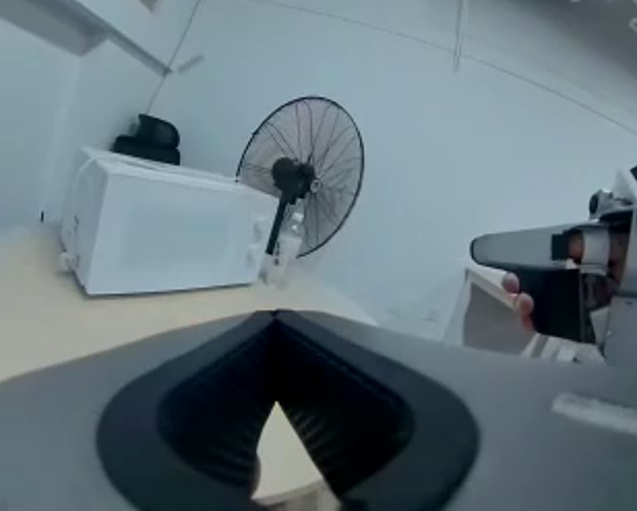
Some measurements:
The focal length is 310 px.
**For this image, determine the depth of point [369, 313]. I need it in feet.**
7.2 feet

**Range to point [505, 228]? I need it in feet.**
7.0 feet

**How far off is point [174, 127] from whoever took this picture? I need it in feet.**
5.5 feet

